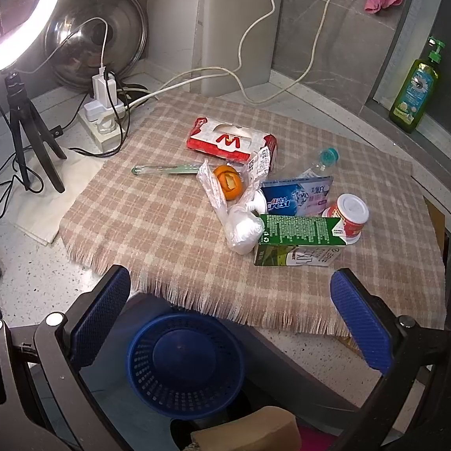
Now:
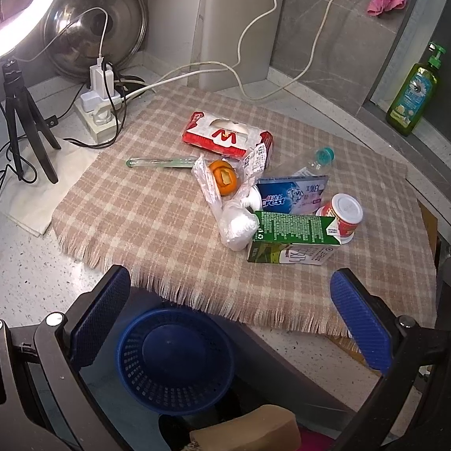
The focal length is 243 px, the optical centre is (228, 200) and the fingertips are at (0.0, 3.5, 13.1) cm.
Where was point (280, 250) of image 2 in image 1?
[286, 253]
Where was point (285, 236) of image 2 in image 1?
[291, 239]
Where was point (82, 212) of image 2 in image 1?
[89, 220]
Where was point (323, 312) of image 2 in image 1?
[330, 312]
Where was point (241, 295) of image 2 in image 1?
[248, 298]
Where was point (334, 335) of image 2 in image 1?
[343, 335]
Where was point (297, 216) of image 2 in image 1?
[302, 218]
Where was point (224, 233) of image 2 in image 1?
[230, 237]
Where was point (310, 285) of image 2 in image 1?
[317, 286]
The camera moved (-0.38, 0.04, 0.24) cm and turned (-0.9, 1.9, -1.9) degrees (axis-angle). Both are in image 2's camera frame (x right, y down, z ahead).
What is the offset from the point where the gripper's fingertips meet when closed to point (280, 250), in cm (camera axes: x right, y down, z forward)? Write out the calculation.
In image 1: (286, 253)
Lens distortion: small
With the camera's turn undone = (286, 253) rotated by (0.9, -1.9, 1.9) degrees = (276, 250)
Parallax in x = 276 - 280 = -4 px, too small to triangulate
Depth by eye ≈ 29.0 cm
Right of the camera ≈ 6.4 cm
Down from the camera ≈ 6.2 cm
From the fingertips = (right, down, depth) - fingertips = (6.4, 6.2, 29.0) - (0.0, 3.5, 13.1) = (6.4, 2.7, 15.9) cm
Between the fingers? no
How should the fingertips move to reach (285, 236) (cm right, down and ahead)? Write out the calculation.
In image 1: (291, 239)
Lens distortion: small
With the camera's turn undone = (291, 239) rotated by (0.9, -1.9, 1.9) degrees = (281, 237)
Parallax in x = 281 - 285 = -4 px, too small to triangulate
Depth by eye ≈ 26.1 cm
Right of the camera ≈ 6.3 cm
Down from the camera ≈ 4.0 cm
From the fingertips = (right, down, depth) - fingertips = (6.3, 4.0, 26.1) - (0.0, 3.5, 13.1) = (6.3, 0.5, 13.0) cm
Between the fingers? no
